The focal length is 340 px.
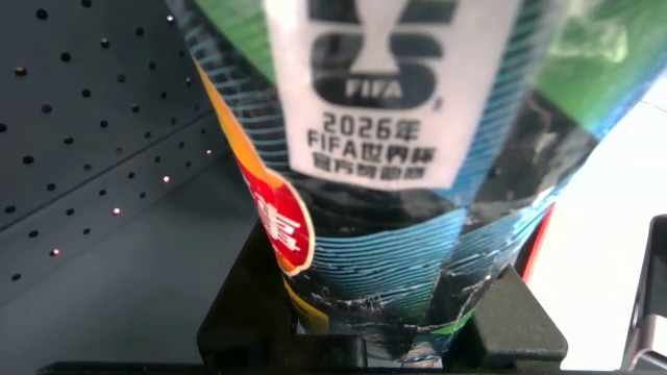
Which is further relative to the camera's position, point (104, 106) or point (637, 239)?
point (637, 239)

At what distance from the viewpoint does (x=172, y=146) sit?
0.987ft

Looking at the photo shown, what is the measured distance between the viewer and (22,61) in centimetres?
19.2

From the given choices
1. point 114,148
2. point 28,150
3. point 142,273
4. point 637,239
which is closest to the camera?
point 28,150

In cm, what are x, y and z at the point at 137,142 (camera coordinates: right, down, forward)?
(-15.7, -3.9, 27.1)

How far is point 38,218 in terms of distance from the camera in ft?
0.774

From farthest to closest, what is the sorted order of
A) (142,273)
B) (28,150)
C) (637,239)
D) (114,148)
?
(637,239) → (142,273) → (114,148) → (28,150)

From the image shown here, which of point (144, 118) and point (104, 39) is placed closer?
point (104, 39)

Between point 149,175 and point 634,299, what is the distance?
57.0cm

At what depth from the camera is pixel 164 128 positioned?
286 mm

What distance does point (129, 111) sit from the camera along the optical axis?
255mm

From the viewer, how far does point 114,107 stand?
0.244 meters

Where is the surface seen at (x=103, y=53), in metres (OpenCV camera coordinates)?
(-0.151, -0.091, 0.223)

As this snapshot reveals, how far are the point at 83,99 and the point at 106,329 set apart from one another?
0.207 meters

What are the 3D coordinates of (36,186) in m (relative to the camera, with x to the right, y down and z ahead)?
(-0.199, -0.003, 0.227)

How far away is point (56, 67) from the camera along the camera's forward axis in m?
0.206

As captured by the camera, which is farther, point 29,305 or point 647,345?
point 647,345

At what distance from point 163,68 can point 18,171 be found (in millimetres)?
117

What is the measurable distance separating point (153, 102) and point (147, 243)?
0.129 meters

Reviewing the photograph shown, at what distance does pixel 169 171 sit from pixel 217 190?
55mm

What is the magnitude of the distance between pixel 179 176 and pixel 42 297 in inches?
5.50

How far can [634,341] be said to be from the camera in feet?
1.231

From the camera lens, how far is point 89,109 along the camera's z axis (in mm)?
231
